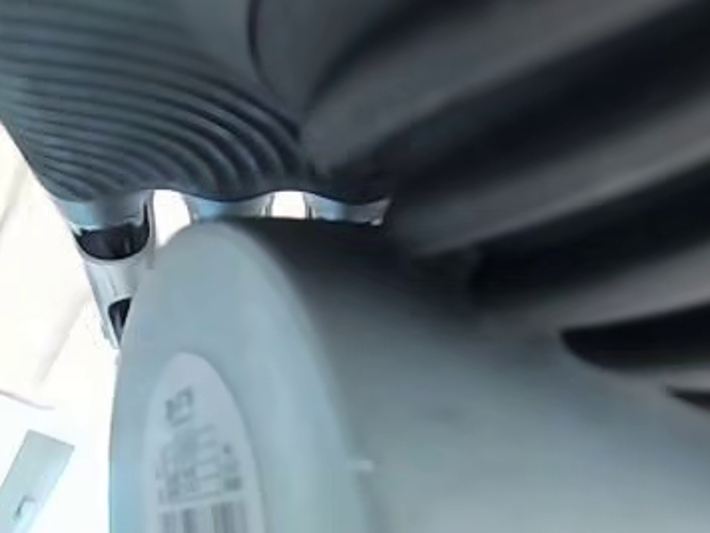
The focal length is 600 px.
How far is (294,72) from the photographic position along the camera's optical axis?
0.07 m

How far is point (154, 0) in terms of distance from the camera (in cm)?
6.1

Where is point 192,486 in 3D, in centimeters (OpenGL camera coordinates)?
(-2.2, -3.0, -7.9)

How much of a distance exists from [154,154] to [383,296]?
0.04m

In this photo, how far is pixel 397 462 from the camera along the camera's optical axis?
0.06 meters

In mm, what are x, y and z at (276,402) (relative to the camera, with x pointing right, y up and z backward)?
(-9, -14, -63)

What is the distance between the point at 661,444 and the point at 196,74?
0.06m

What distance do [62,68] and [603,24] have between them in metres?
0.06

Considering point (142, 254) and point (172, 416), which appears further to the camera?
point (142, 254)

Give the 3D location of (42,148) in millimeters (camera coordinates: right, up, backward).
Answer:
(-44, 17, -84)

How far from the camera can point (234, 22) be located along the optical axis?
6.3 centimetres

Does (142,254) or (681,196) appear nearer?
(681,196)

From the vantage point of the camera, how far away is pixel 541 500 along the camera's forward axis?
5.7 centimetres

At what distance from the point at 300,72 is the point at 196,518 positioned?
5.7 cm

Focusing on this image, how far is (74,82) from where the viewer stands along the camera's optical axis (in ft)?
0.23

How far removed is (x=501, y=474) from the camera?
0.06m

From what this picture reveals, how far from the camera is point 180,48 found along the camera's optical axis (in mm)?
66

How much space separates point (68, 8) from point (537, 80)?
0.153ft

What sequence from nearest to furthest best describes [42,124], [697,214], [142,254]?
[697,214]
[42,124]
[142,254]

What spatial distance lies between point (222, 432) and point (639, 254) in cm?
4.9

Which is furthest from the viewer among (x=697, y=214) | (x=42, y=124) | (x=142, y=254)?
(x=142, y=254)

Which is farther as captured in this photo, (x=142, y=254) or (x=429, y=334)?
(x=142, y=254)

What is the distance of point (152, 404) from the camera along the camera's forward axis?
89 millimetres
